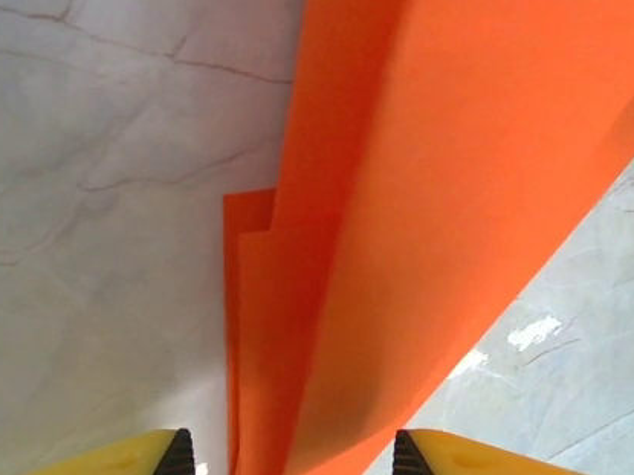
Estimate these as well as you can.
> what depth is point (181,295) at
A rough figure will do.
About 9 cm
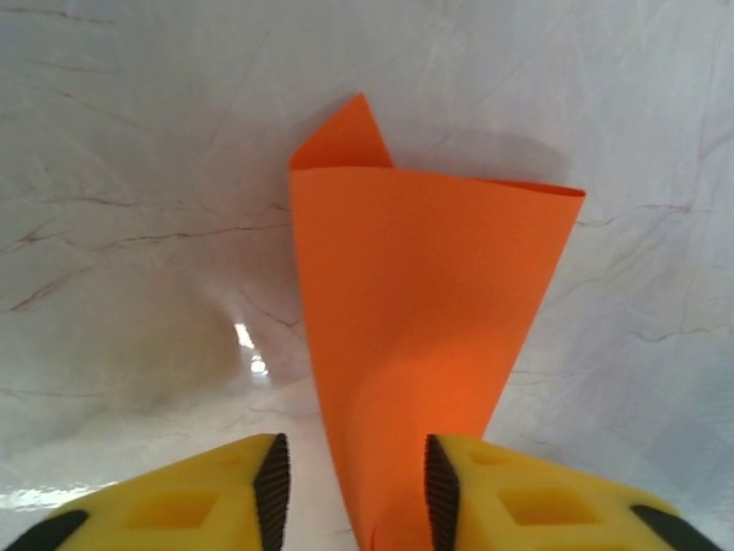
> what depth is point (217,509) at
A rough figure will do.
About 6 cm
